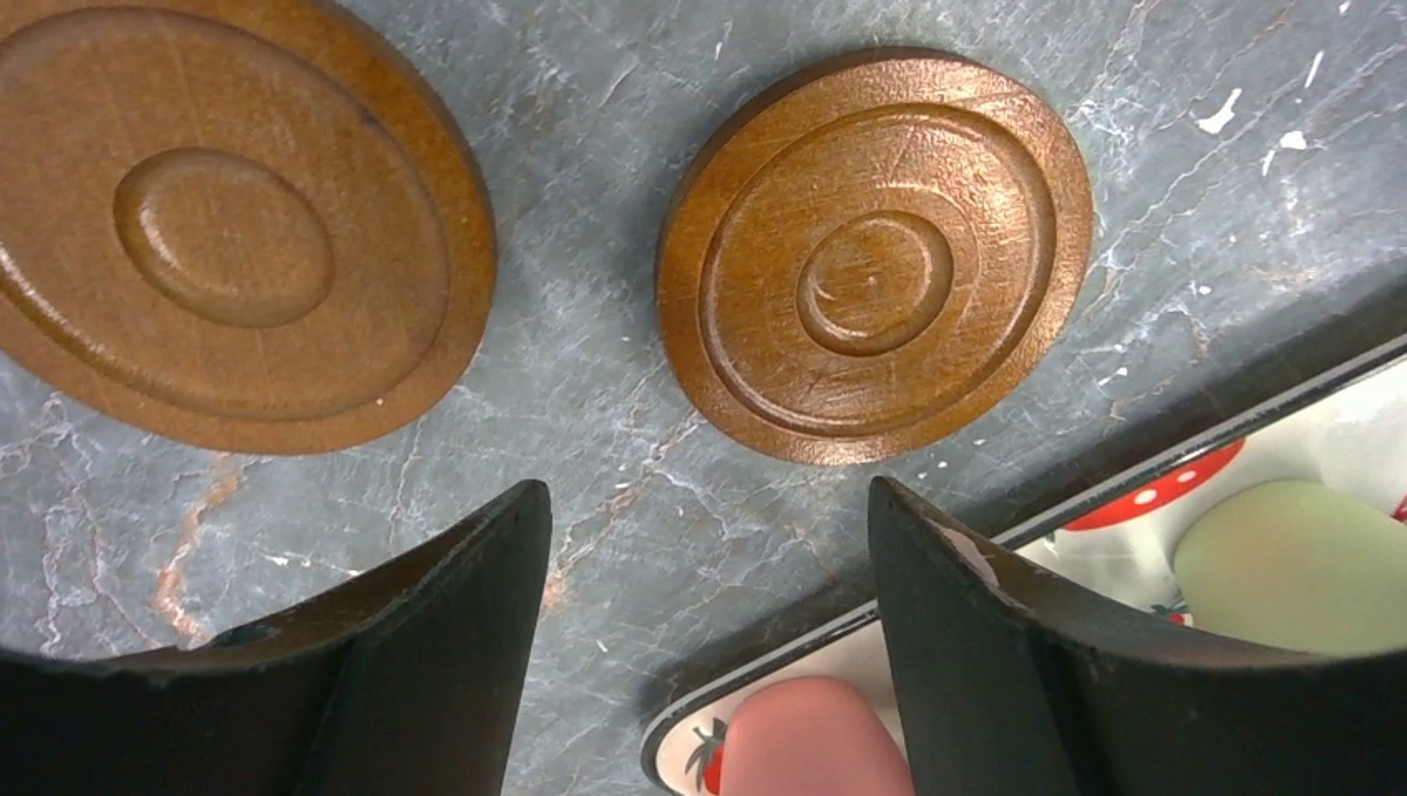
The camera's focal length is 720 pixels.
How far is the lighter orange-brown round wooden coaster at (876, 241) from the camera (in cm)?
17.5
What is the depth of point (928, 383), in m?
0.199
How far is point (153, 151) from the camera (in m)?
0.137
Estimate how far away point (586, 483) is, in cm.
21.4
